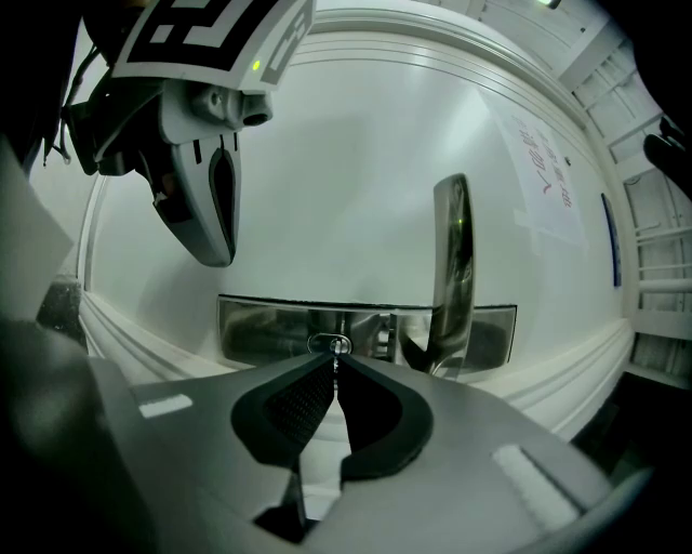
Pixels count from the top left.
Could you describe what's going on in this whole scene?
A wide-angle view shows a gripper with dark, textured fingers pointed at a lock on a shiny metal plate, with a lever handle beside it. A second gripper with a black-and-white marker hangs at the upper left. Behind them is a large white door with a sheet of paper bearing reddish handwriting.
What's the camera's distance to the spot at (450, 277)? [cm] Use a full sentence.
In this image, the depth of the spot at (450, 277) is roughly 8.4 cm.
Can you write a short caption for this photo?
A robot gripper reaches toward the metal lock plate of a white door.
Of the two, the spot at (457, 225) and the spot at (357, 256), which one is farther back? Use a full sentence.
Given the spot at (457, 225) and the spot at (357, 256), the farther one from the lens is the spot at (357, 256).
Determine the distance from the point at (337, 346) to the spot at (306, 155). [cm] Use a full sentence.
The vector from the point at (337, 346) to the spot at (306, 155) has a length of 19.9 cm.
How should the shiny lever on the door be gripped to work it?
Around the long free end of the lever
